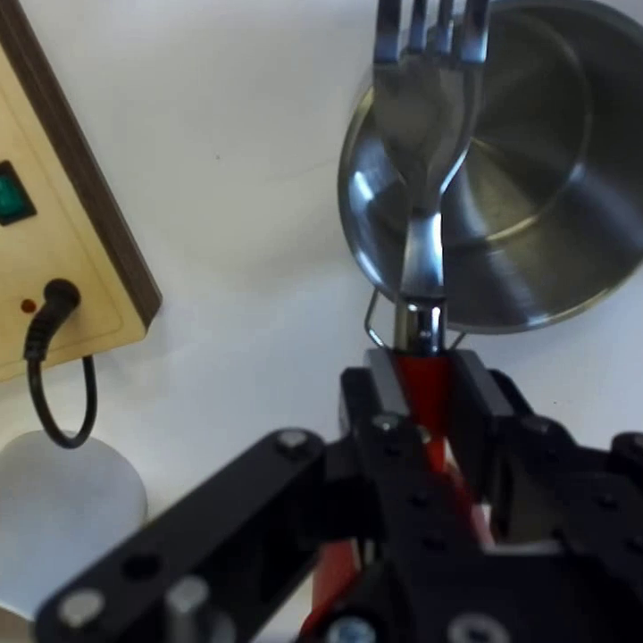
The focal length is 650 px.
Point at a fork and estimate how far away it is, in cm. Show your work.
Location: (427, 77)
Endpoints: (407, 353), (431, 37)
Size in pixels = sqrt((431 - 407)^2 + (353 - 37)^2) = 317 px
True size: about 7.7 cm
Distance from the camera = focal length * true size / size in pixels = 650 * 7.7 / 317 = 15.8 cm
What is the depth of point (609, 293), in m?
0.199
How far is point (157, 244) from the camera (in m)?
0.275
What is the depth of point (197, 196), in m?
0.264
